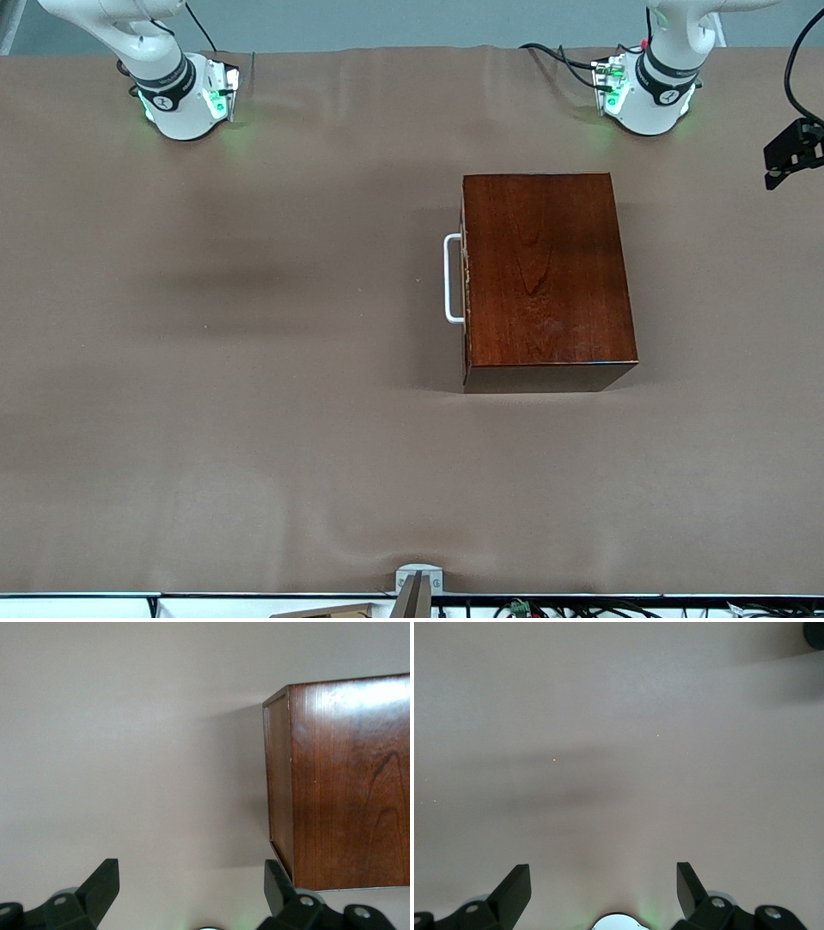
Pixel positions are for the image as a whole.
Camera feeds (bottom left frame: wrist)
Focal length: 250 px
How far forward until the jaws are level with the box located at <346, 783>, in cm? 23.3 centimeters more.
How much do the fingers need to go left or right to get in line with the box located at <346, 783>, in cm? Roughly 23.2 centimeters right for the box located at <346, 783>.
